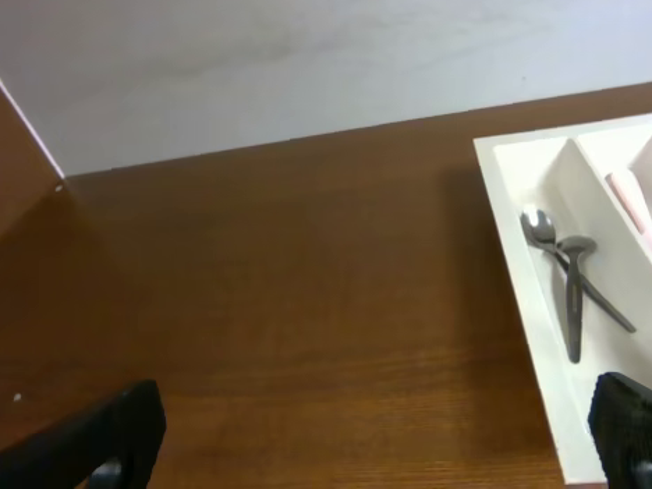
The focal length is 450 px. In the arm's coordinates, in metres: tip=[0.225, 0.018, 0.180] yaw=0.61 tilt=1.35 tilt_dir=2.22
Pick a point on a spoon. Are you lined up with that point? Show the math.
Spoon: at (578, 245)
Spot straight below the gripper: below the picture
Offset right in the picture: about 0.137 m
Offset up in the picture: about 0.238 m
Picture right, in the arm's axes = (cos(yaw), sin(yaw)) = (cos(0.61), sin(0.61)) = (0.820, 0.573)
Picture up, in the arm's axes = (-sin(yaw), cos(yaw)) = (-0.573, 0.820)
Move = offset right * picture right + offset up * picture up = 0.137 * (0.820, 0.573) + 0.238 * (-0.573, 0.820) = (-0.024, 0.274) m
New position = tip + move = (0.225, 0.018) + (-0.024, 0.274) = (0.201, 0.292) m
Distance to move = sqrt((-0.024)^2 + 0.274^2) = 0.275 m
Lined up (within 0.02 m)? 0.275 >= 0.02, so no
